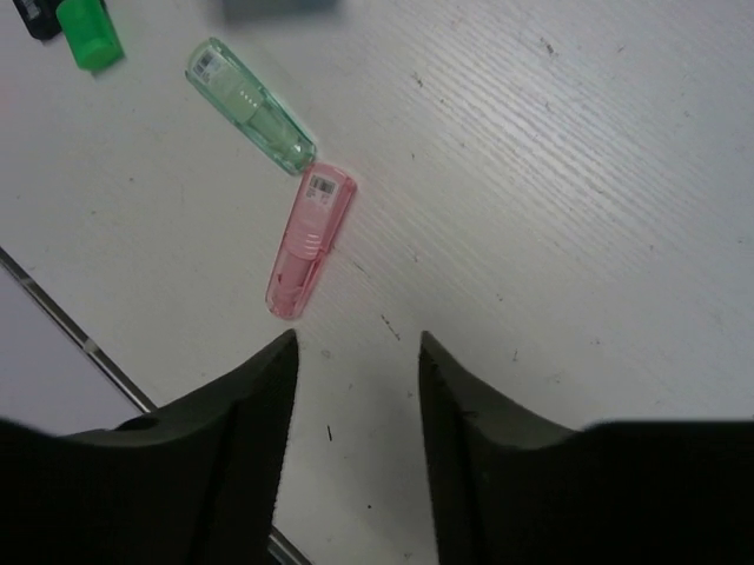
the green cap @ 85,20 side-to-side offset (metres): left by 0.16
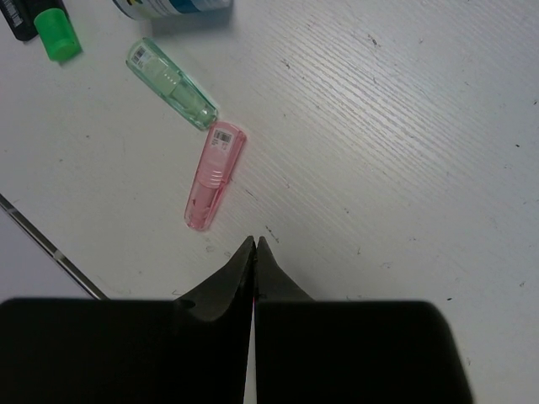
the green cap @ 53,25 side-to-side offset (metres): left by 0.17
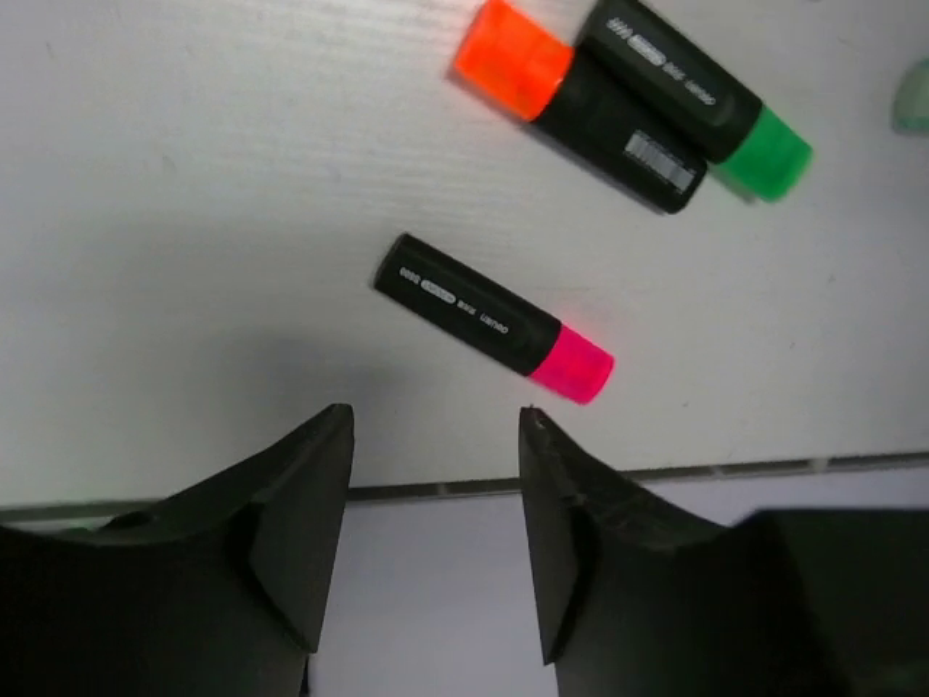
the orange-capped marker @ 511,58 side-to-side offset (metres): right by 0.02
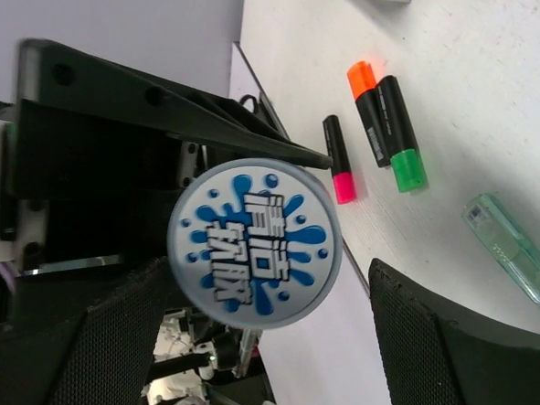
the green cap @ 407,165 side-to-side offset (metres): right by 0.11
